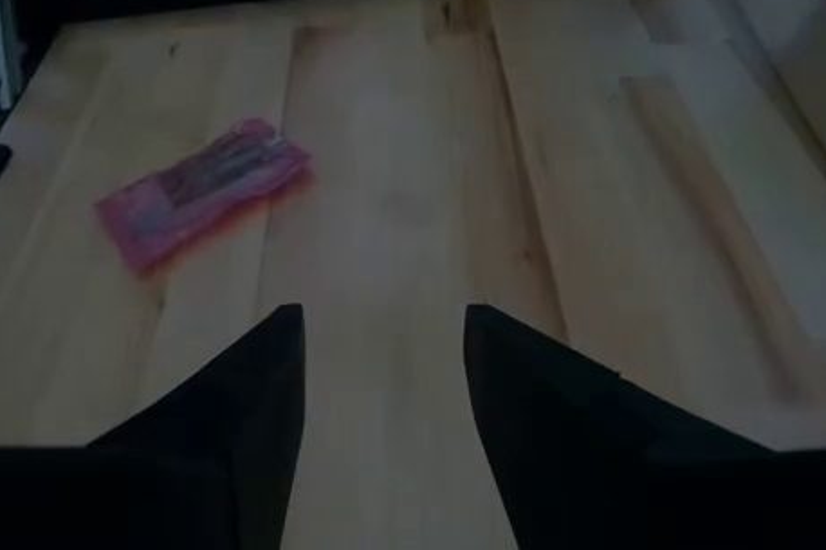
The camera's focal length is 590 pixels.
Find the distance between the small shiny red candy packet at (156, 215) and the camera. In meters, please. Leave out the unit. 0.316
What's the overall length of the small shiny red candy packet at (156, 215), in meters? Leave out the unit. 0.110
